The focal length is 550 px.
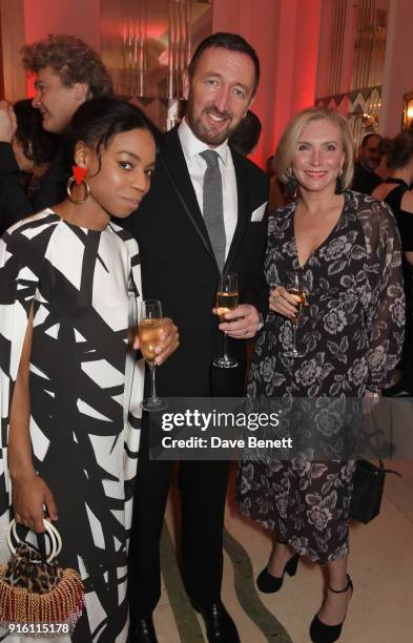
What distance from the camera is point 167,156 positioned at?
1.79 meters

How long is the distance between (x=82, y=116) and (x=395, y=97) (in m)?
6.74

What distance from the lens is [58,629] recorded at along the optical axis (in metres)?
1.41

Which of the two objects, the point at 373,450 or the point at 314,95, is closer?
the point at 373,450

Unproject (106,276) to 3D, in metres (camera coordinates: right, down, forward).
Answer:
(-0.27, -0.12, 1.50)

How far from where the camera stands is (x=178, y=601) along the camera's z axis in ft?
7.50

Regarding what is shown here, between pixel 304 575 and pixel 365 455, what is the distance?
0.69 meters

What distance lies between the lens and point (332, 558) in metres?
2.11

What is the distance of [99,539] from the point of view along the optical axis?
5.34ft

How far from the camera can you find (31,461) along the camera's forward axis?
144cm

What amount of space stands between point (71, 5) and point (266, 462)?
811cm

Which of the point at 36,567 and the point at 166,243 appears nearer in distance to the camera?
the point at 36,567

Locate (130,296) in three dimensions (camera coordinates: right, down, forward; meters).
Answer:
(-0.22, -0.07, 1.60)

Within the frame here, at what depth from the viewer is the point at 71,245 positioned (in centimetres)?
144

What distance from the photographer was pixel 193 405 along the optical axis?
192cm

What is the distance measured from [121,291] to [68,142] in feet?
1.39

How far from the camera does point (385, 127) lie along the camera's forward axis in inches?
286

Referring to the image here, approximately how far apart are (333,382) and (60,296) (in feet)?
3.65

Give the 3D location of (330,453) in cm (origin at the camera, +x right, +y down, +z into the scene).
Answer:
(48, 51, 209)

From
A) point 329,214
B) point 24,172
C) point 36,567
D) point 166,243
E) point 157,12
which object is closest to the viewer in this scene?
point 36,567

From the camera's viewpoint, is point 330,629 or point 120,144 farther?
point 330,629

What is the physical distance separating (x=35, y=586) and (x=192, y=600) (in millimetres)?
978

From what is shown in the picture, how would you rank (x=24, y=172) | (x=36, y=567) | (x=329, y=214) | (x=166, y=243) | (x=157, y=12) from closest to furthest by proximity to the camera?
(x=36, y=567) → (x=166, y=243) → (x=329, y=214) → (x=24, y=172) → (x=157, y=12)
